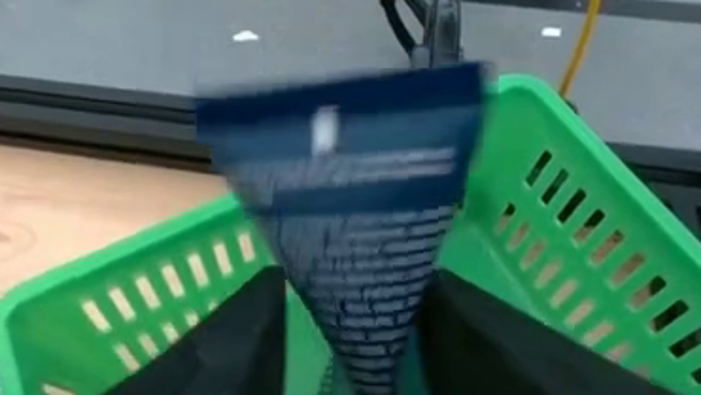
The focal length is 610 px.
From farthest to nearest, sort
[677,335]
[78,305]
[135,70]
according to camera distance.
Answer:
[135,70], [677,335], [78,305]

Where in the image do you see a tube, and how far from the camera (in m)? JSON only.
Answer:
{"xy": [342, 227], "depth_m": 0.083}

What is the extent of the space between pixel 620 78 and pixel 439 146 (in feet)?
4.907

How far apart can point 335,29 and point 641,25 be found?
2.407 ft

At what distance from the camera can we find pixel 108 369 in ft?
0.513

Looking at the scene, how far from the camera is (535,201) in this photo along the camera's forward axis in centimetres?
18.8

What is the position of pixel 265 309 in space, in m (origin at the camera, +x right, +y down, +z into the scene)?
(-0.012, 0.016, 0.085)

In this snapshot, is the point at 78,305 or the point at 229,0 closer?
the point at 78,305

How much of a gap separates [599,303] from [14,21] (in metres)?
1.698

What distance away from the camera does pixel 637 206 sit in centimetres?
16.3

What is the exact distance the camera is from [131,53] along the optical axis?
1.449 meters

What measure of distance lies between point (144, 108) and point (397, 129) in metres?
0.167

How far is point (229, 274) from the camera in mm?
166

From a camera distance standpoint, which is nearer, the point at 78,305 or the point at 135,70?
the point at 78,305

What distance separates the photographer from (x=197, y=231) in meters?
0.150

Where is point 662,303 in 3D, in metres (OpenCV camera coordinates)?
(0.079, 0.027, 0.165)

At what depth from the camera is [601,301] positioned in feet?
0.597

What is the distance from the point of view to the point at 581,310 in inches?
7.65
